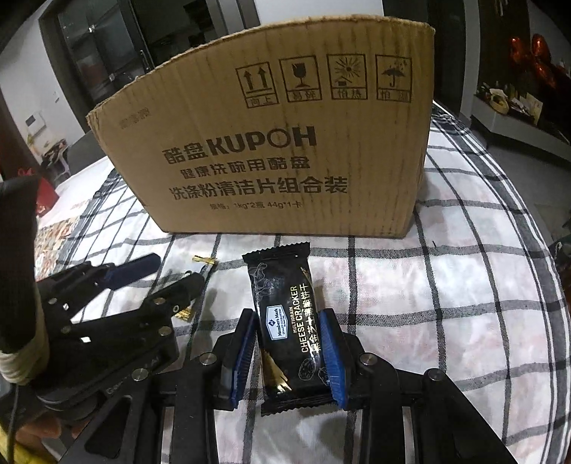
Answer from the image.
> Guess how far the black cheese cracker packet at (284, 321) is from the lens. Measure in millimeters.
Roughly 114 millimeters.
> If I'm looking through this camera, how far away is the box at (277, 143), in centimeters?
Estimated at 12.5 centimeters.
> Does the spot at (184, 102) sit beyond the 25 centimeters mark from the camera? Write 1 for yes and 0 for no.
0
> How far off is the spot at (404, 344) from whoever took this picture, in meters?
Depth: 0.121 meters.
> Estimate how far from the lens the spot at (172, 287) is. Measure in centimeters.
Depth: 13.6 centimeters.
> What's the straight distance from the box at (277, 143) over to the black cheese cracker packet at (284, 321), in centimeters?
Straight line: 9.7 centimeters.
